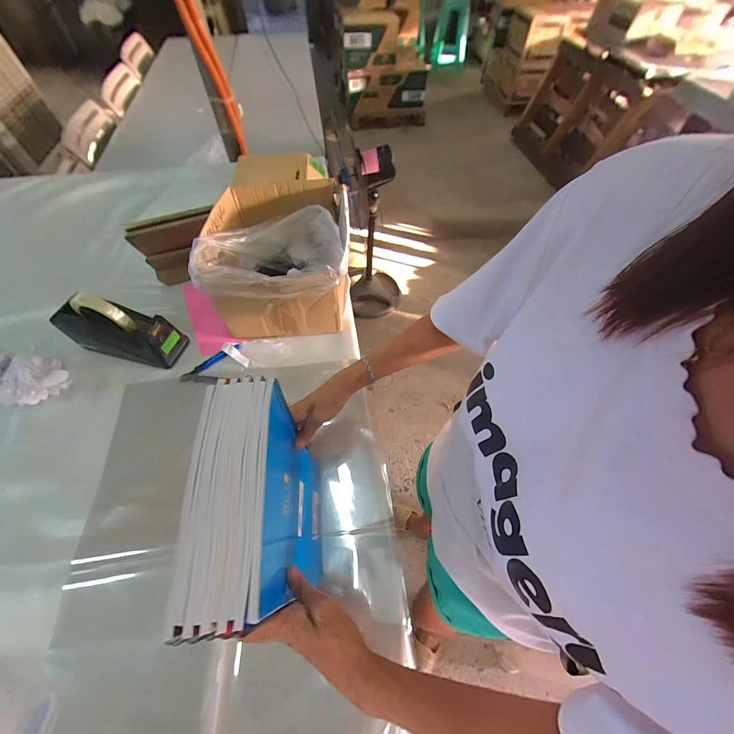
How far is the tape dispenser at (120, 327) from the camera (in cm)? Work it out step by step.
Endpoints: (55, 312), (185, 350)
Actual size ≈ 25.5 cm
Size in the image = √((185 - 55)² + (350 - 312)²) = 135 px
Focal length ≈ 310 px
Distance from the camera = focal length · actual size / size in the image = 310 · 25.5 / 135 = 58.6 cm
